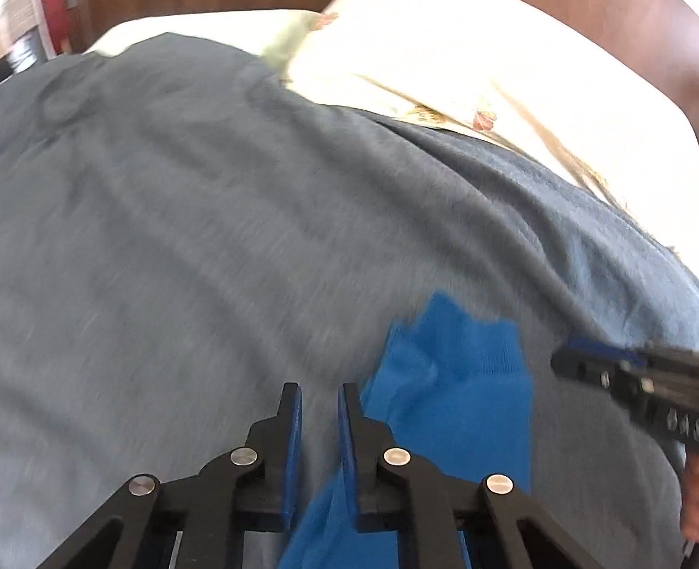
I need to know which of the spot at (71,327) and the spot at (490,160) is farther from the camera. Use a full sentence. Looking at the spot at (71,327) and the spot at (490,160), the one further back is the spot at (490,160).
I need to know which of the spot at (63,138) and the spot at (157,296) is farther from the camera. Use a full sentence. Looking at the spot at (63,138) and the spot at (157,296), the one further back is the spot at (63,138).
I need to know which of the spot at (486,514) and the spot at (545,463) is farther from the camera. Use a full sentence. Looking at the spot at (486,514) and the spot at (545,463), the one further back is the spot at (545,463).
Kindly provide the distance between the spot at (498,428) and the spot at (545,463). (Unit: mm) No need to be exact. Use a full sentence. The 3D distance between the spot at (498,428) and the spot at (545,463) comes to 55 mm.
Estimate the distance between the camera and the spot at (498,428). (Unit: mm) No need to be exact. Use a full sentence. From the lens, the spot at (498,428) is about 161 mm away.
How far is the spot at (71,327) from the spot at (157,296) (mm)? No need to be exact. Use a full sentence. The straight-line distance between the spot at (71,327) and the spot at (157,296) is 70 mm.
